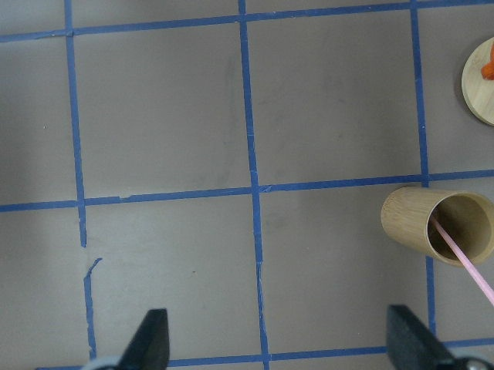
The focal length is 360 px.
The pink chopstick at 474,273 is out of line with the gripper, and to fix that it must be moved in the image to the left.
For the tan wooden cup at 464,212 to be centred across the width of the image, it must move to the left.
